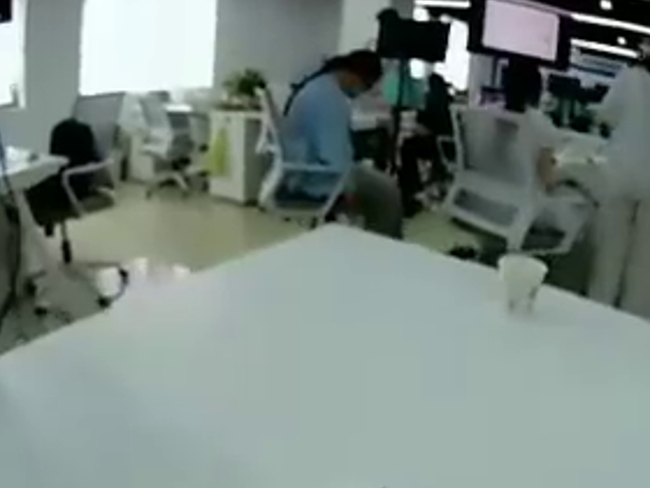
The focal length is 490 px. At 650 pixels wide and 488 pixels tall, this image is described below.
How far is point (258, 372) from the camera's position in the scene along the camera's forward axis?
45.7cm

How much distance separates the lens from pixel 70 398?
408mm

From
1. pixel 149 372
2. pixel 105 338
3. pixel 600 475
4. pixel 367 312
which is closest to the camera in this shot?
pixel 600 475

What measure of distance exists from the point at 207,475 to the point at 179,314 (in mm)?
243

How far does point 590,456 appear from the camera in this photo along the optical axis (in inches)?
13.61

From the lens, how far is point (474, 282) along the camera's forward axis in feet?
2.109

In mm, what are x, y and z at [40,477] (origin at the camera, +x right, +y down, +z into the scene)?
(-236, 180, 315)

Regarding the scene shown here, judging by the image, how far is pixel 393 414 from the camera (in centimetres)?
40.6

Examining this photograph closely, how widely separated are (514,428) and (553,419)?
0.044m

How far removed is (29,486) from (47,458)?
3.3 centimetres

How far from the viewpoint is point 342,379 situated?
44.9cm

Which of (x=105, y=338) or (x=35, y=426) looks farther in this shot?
(x=105, y=338)

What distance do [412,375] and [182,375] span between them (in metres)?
0.225

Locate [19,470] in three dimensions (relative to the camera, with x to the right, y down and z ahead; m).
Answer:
(-0.260, 0.178, 0.319)

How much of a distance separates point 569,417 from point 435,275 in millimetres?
297

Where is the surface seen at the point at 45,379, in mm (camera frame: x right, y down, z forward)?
(-289, 129, 428)

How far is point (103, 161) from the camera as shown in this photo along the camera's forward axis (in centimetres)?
213.5

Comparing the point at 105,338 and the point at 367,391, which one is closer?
the point at 367,391

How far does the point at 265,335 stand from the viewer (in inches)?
20.37

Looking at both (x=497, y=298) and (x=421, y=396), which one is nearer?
(x=421, y=396)

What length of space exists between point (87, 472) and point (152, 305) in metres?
0.262

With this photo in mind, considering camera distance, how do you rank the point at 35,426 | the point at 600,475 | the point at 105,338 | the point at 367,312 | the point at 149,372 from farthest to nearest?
the point at 367,312
the point at 105,338
the point at 149,372
the point at 35,426
the point at 600,475

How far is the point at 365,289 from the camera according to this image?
615 millimetres
